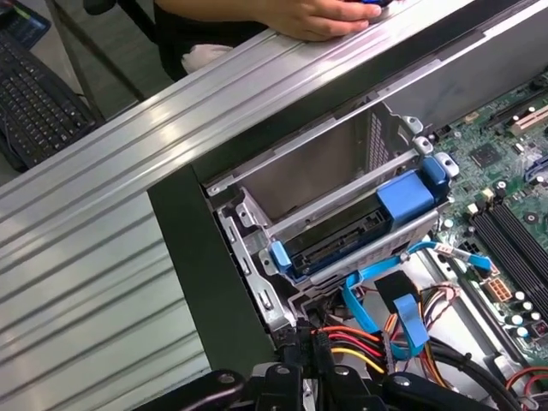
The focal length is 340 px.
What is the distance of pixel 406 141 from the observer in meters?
0.229

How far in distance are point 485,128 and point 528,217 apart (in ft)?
0.322

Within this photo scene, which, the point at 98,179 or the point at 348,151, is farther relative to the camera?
the point at 98,179

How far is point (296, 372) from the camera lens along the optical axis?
10.9cm

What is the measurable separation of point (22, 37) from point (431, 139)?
2.975 ft

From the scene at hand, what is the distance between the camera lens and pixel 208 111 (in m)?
0.464

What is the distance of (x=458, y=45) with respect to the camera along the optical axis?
215 millimetres

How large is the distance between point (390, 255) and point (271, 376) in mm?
191

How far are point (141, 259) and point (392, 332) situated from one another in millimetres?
300

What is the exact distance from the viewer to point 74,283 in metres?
0.427

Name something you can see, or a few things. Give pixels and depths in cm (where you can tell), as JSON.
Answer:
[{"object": "blue data cable", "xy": [357, 309]}, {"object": "disk", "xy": [338, 239], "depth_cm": 20.9}]

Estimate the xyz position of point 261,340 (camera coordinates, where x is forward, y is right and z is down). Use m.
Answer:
(0.180, -0.006, 0.070)

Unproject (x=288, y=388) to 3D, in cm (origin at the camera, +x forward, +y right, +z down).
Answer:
(9.9, 0.4, 5.2)

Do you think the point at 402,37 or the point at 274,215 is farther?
the point at 402,37

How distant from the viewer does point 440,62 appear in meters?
0.215

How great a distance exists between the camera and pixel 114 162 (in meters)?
0.475

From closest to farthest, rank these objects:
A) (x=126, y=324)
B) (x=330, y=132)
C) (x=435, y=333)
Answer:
(x=330, y=132)
(x=435, y=333)
(x=126, y=324)

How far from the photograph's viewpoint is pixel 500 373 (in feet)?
0.937
